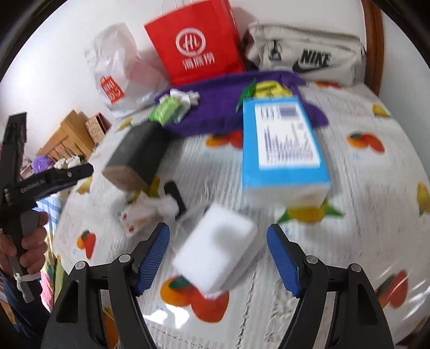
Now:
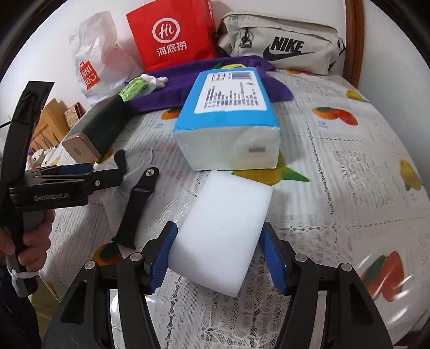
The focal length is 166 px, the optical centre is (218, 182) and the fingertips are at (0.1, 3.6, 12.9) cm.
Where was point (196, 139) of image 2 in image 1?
[263, 192]
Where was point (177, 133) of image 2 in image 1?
[247, 189]
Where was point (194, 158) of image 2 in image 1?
[257, 201]
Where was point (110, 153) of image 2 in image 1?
[158, 183]
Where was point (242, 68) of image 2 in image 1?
[286, 98]
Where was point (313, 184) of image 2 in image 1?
[348, 218]
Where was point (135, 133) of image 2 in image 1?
[181, 161]
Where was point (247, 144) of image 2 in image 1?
[303, 195]
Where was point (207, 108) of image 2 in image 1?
[271, 162]
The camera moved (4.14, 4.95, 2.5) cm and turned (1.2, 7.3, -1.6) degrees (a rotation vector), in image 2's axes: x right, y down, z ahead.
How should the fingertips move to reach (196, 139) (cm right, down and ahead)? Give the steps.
Same point in image 1: (263, 192)
Lens distortion: small
With the camera's turn undone = (263, 192) rotated by (-1.2, -7.3, 1.6) degrees = (241, 196)
Parallax in y = 196 − 139 = 57 px
Pixels from centre = 196 − 182 = 14 px
Depth = (focal length × move down − pixels from centre × move ahead) / parallax = (166 × 4.95 − 14 × 2.5) / 57 = (821.7 − 35) / 57 = 786.7 / 57 = 13.8 cm
Right of the camera = (x − centre x) × depth / focal length = (196 − 218) × 13.8 / 166 = -1.8 cm
Down from the camera = (y − centre y) × depth / focal length = (139 − 182) × 13.8 / 166 = -3.6 cm
Offset = (right, down, depth) − fingertips = (-1.8, -3.6, 13.8) − (0.1, 3.6, 12.9) = (-1.9, -7.2, 0.9) cm
Between the fingers? no
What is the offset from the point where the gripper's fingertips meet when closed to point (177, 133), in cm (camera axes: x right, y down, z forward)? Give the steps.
Same point in image 1: (247, 189)
Lens distortion: small
With the camera's turn undone = (247, 189) rotated by (-1.2, -7.3, 1.6) degrees = (225, 193)
Parallax in y = 193 − 133 = 60 px
Pixels from centre = 193 − 182 = 11 px
Depth = (focal length × move down − pixels from centre × move ahead) / parallax = (166 × 4.95 − 11 × 2.5) / 60 = (821.7 − 27.5) / 60 = 794.2 / 60 = 13.2 cm
Right of the camera ≈ -3.5 cm
Down from the camera ≈ -4.1 cm
Offset = (right, down, depth) − fingertips = (-3.5, -4.1, 13.2) − (0.1, 3.6, 12.9) = (-3.6, -7.7, 0.3) cm
Between the fingers? no
